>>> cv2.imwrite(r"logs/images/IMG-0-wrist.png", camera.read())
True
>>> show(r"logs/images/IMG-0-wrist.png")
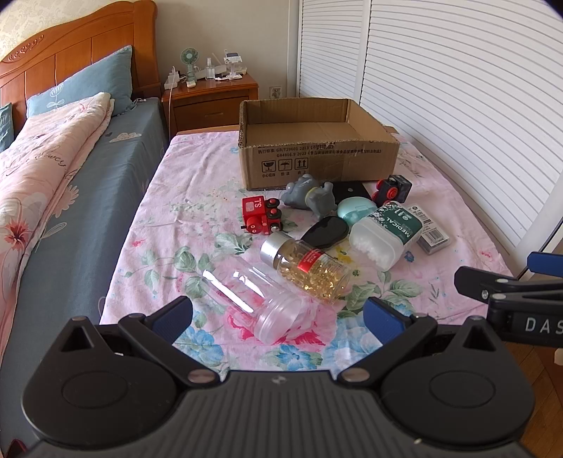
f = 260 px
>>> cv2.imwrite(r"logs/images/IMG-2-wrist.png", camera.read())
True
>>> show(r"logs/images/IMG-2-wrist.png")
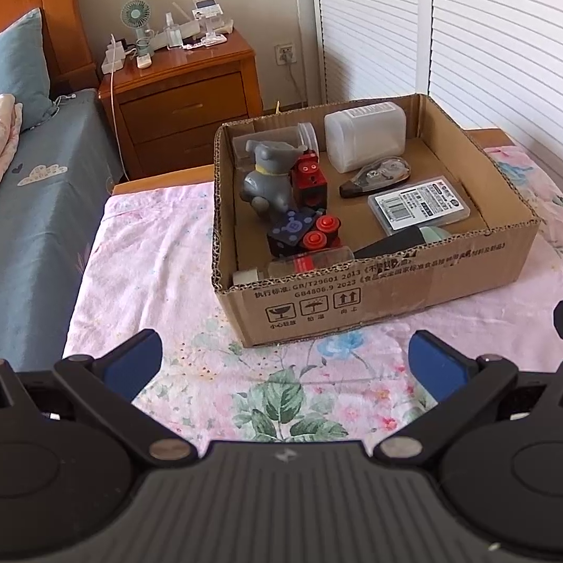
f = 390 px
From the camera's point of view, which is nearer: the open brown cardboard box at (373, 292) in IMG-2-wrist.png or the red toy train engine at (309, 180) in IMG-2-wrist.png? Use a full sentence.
Between the open brown cardboard box at (373, 292) in IMG-2-wrist.png and the red toy train engine at (309, 180) in IMG-2-wrist.png, the one that comes first in depth is the open brown cardboard box.
